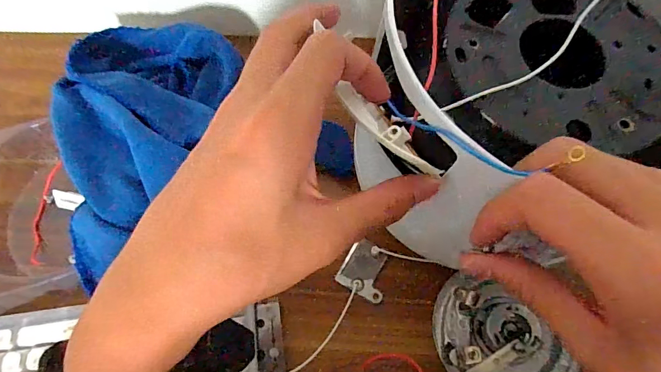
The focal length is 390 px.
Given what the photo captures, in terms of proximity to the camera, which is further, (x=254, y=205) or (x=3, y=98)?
(x=3, y=98)

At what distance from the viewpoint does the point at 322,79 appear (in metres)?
0.16

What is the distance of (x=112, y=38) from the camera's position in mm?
388

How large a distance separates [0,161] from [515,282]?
448mm

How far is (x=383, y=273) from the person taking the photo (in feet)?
1.14

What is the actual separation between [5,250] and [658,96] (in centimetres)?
51.8

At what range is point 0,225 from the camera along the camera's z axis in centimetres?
36.6

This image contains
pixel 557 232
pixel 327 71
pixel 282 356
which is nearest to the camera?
pixel 557 232

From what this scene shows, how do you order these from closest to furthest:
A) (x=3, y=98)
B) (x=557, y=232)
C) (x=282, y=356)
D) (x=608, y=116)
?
(x=557, y=232) → (x=608, y=116) → (x=282, y=356) → (x=3, y=98)

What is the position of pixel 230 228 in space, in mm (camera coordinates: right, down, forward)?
(-40, 17, 156)

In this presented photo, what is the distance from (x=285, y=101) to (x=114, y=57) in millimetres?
307

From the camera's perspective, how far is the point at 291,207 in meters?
0.16

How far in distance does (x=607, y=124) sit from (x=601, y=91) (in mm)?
22

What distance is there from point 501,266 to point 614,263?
2.06 inches

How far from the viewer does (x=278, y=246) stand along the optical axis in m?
0.16

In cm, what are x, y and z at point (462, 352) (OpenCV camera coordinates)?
(10.4, 13.1, 30.9)

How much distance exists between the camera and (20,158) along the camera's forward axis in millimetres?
388

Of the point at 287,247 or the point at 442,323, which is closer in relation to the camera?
the point at 287,247

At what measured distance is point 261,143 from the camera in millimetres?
149

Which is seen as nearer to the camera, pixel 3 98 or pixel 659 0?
pixel 659 0

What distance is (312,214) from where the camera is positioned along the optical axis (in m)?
0.17

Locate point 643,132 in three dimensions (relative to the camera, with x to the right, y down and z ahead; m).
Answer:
(0.167, -0.028, 0.209)

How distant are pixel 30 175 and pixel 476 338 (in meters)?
0.45
